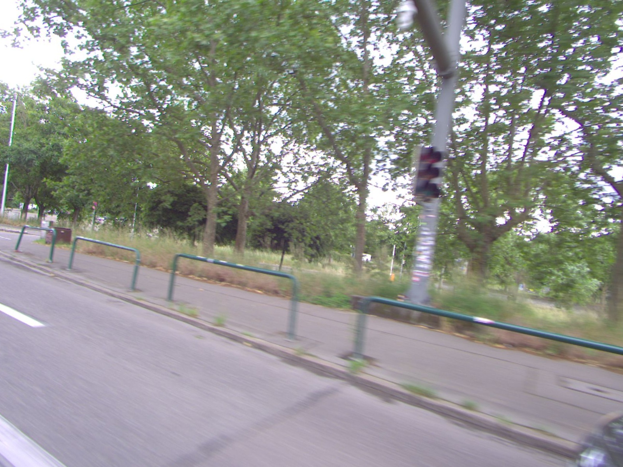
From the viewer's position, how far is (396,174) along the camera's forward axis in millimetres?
20044

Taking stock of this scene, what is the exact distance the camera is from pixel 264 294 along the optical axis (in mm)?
9749

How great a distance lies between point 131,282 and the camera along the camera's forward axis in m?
9.17

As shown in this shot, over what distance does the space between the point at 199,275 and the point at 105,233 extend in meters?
7.29

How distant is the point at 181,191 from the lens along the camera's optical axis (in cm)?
2315

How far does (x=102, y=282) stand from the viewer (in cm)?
872

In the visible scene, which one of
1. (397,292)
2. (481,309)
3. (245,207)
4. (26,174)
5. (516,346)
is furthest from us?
(26,174)

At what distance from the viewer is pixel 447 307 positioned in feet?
28.3

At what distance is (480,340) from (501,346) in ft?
1.19

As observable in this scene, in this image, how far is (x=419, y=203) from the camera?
7622 mm

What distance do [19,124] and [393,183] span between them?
39046mm

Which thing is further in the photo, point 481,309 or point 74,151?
point 74,151

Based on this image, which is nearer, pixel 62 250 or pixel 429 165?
pixel 429 165

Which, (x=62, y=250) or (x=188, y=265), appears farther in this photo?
(x=62, y=250)

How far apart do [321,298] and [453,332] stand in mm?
2969

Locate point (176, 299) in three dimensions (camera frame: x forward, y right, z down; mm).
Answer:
(7837, -2781, 1305)

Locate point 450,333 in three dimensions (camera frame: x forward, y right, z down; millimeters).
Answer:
(7676, 2774, 1925)

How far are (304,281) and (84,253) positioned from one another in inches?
379

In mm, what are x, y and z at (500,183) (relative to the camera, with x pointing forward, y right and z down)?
(19066, 9233, -2327)

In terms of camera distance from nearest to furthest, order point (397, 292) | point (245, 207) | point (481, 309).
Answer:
point (481, 309) → point (397, 292) → point (245, 207)

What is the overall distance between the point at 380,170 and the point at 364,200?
16.1 feet

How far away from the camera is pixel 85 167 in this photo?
669 inches

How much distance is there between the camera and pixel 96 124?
51.4 ft
